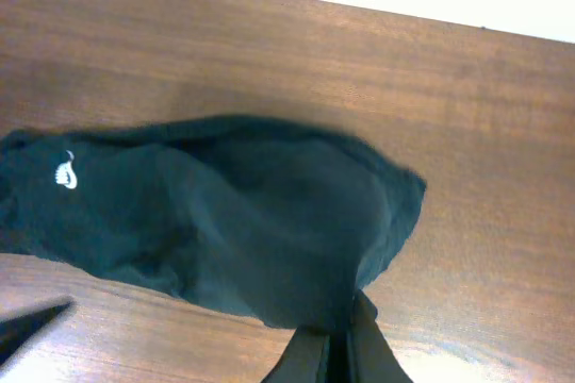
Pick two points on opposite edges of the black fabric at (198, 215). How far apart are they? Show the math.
True size ≈ 22.0 cm
Edges: (176, 296), (226, 116)
Size in pixels = sqrt((226 - 176)^2 + (296 - 116)^2) = 187 px
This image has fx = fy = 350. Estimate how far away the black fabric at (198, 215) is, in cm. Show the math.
Depth = focal length * true size / size in pixels = 350 * 22.0 / 187 = 41.2 cm
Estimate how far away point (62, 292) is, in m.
0.39
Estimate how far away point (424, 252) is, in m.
0.41
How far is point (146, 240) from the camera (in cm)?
38.7
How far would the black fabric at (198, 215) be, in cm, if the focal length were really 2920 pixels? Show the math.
Depth = focal length * true size / size in pixels = 2920 * 22.0 / 187 = 343.5 cm
